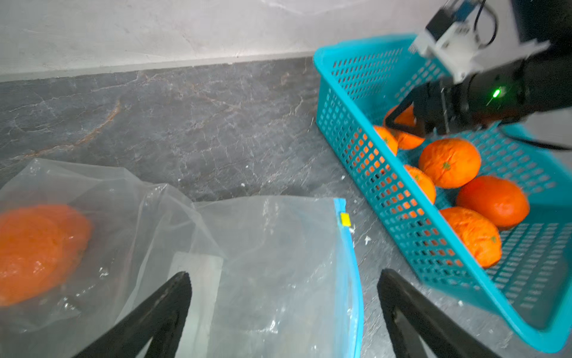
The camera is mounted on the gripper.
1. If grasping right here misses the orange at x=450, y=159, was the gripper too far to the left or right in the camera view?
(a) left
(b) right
(a) left
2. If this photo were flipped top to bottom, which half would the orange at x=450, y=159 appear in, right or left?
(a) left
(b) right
(b) right
